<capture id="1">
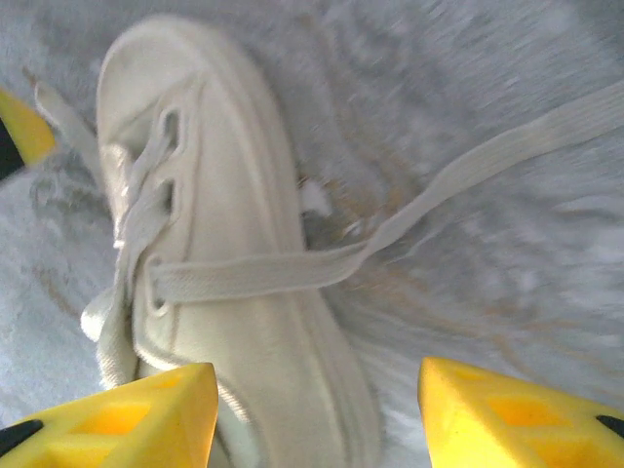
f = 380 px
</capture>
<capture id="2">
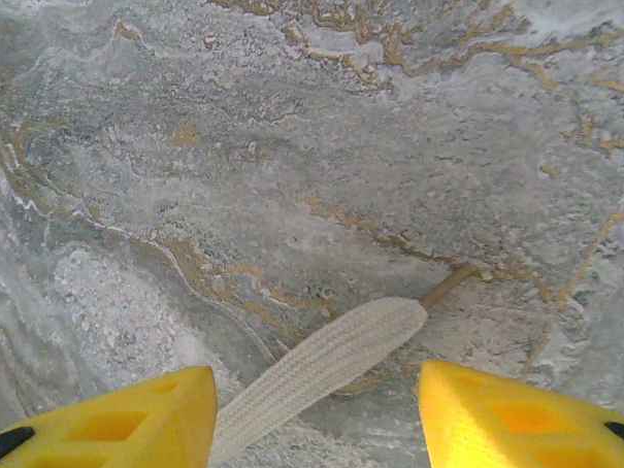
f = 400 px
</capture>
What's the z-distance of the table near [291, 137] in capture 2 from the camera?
That's 11.8 cm.
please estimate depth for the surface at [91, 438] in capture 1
Approximately 6.0 cm.
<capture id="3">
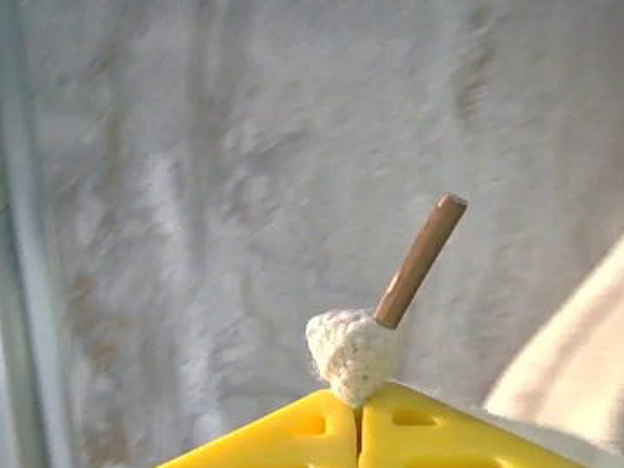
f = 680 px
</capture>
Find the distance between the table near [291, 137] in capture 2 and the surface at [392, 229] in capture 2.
It's about 4.0 cm.
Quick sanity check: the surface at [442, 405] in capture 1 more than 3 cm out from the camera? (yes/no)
Yes.
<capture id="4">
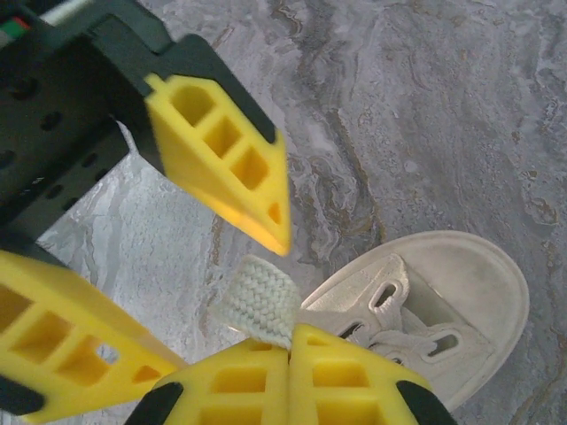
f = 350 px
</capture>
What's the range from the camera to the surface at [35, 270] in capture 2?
Depth: 16.1 cm.
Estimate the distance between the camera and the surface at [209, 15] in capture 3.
26.7 cm.
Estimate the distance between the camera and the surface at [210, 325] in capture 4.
Roughly 25.9 cm.
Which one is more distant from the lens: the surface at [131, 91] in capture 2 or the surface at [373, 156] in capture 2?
I'd go with the surface at [131, 91] in capture 2.
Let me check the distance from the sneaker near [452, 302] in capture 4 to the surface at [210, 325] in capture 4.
Around 16.8 cm, point to point.
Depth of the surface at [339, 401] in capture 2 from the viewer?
I'd say 12.8 cm.
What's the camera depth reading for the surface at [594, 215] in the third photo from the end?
About 9.7 cm from the camera.
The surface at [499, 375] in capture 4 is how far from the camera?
Roughly 20.6 cm.
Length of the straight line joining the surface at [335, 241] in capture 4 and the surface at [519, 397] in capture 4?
14.6 cm
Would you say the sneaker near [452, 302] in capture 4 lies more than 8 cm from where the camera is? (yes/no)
Yes.
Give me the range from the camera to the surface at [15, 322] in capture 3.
The camera is 27.4 cm from the surface at [15, 322] in capture 3.
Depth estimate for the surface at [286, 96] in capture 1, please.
The camera is 19.8 cm from the surface at [286, 96] in capture 1.
